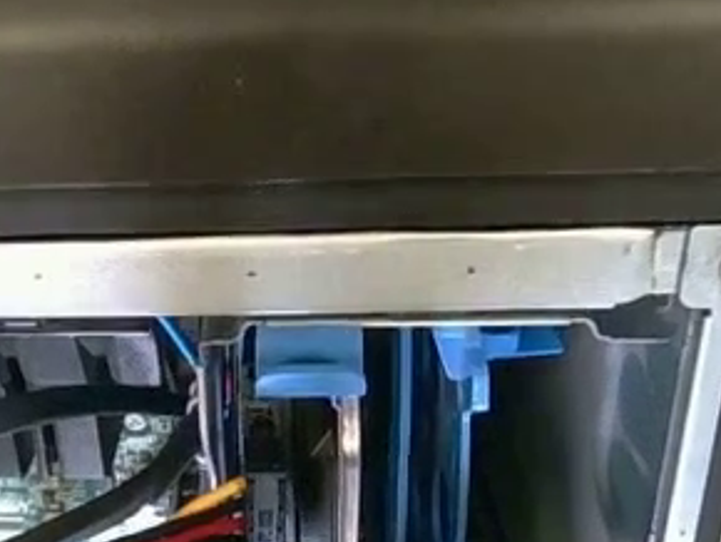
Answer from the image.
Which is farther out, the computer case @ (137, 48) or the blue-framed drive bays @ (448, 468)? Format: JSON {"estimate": "blue-framed drive bays"}
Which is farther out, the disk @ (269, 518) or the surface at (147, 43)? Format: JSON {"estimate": "disk @ (269, 518)"}
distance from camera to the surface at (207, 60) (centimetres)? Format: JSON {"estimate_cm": 11.6}
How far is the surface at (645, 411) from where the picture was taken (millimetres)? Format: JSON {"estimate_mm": 171}
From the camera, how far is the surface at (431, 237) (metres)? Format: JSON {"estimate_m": 0.128}
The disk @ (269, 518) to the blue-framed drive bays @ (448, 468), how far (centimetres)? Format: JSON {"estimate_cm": 5.5}
